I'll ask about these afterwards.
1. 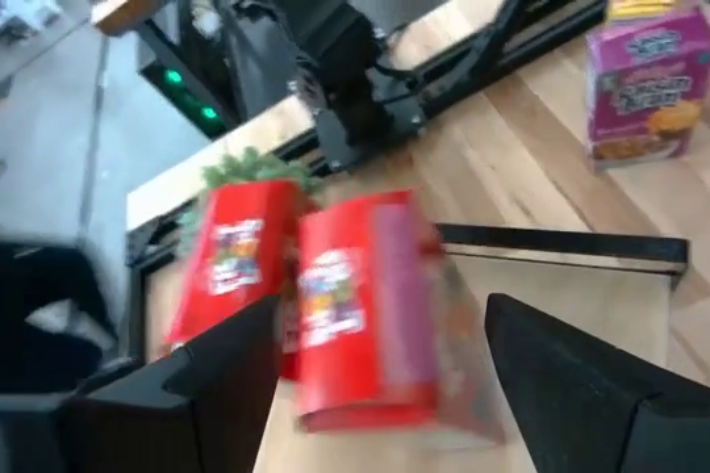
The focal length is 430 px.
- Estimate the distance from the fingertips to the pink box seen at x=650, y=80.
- 313 mm
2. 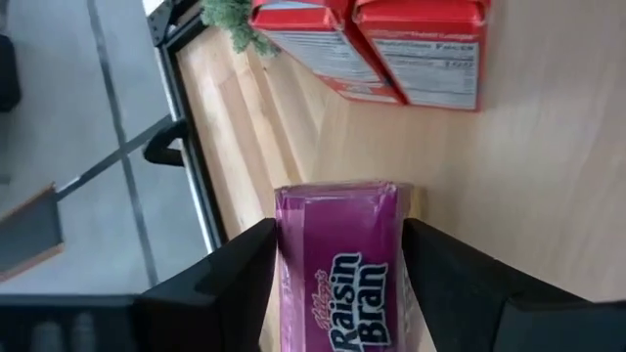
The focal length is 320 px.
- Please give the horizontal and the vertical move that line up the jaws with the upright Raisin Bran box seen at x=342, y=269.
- 2 mm left; 1 mm down
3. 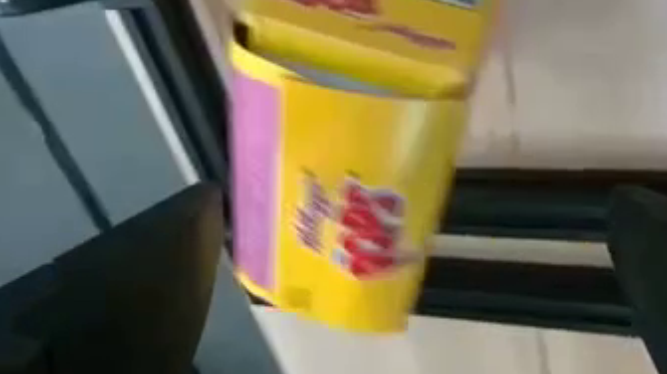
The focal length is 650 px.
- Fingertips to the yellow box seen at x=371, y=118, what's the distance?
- 19 mm
